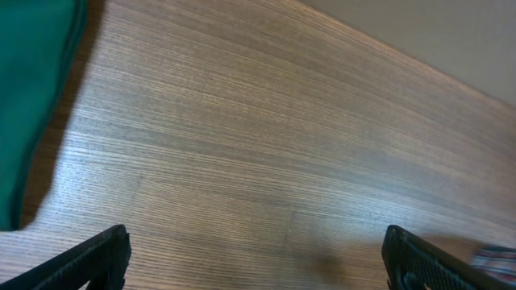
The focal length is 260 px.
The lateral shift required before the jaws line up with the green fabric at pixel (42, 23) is 6.9 in left.
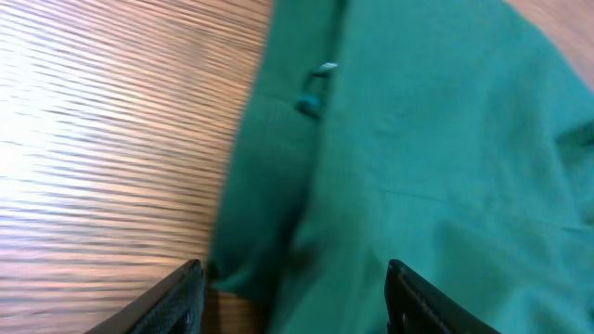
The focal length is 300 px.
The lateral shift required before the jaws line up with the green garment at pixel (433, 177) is 2.9 in right.
